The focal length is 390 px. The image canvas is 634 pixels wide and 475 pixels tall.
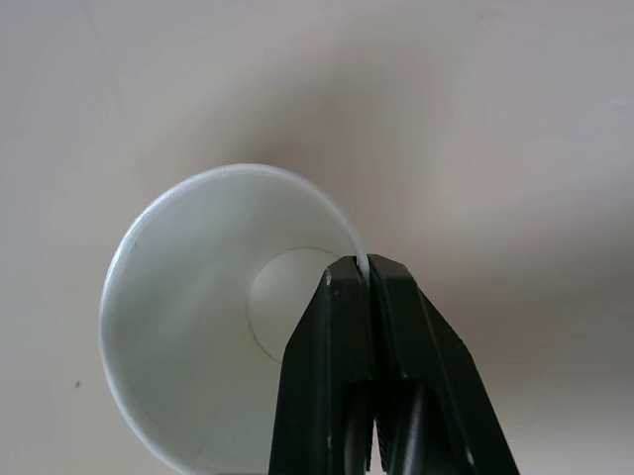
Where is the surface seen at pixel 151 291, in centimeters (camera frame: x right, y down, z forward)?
(-4.4, 1.4, 10.5)

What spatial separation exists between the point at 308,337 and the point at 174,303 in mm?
61

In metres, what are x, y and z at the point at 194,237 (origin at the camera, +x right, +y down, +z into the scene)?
(-0.035, 0.000, 0.111)

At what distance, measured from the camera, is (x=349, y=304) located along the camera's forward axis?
0.232ft

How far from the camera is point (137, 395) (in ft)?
0.299

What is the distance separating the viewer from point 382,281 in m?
0.076

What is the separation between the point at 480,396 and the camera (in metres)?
0.060

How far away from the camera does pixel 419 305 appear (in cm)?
7.1

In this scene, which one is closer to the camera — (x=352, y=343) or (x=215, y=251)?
(x=352, y=343)

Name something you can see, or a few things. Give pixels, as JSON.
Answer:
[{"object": "paper cup", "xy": [213, 317]}]

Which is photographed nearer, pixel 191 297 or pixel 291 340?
pixel 291 340

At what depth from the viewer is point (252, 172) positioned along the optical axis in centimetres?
9.0

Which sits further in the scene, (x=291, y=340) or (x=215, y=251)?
(x=215, y=251)

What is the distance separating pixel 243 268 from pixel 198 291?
0.023 m

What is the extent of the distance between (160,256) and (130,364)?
28 millimetres

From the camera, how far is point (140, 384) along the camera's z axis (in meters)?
0.094

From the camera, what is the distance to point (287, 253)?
152 mm

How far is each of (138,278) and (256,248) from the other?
0.153ft
